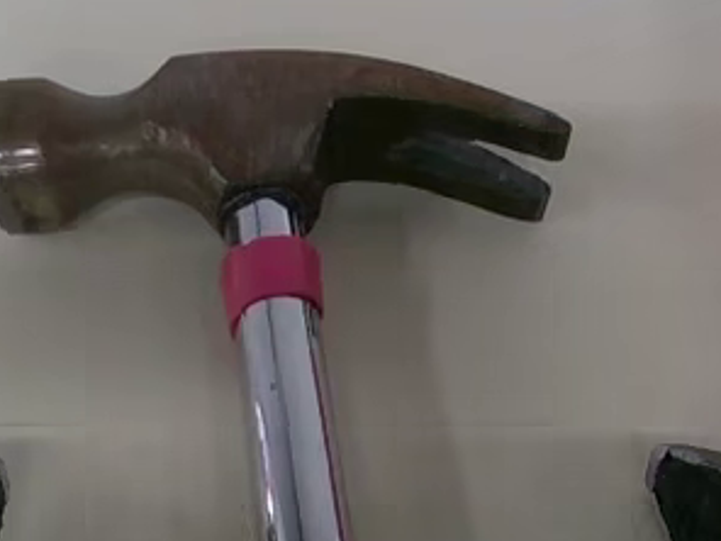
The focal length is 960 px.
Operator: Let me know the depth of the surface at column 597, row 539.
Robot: 10.8 cm
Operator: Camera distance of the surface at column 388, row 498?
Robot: 10.9 cm
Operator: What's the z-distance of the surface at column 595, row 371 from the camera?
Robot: 11.8 cm
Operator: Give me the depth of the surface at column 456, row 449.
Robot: 11.3 cm
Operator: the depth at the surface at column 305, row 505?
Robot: 9.4 cm
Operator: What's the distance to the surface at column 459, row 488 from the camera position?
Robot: 11.0 cm
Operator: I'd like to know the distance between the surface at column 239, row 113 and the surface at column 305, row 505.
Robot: 4.8 cm
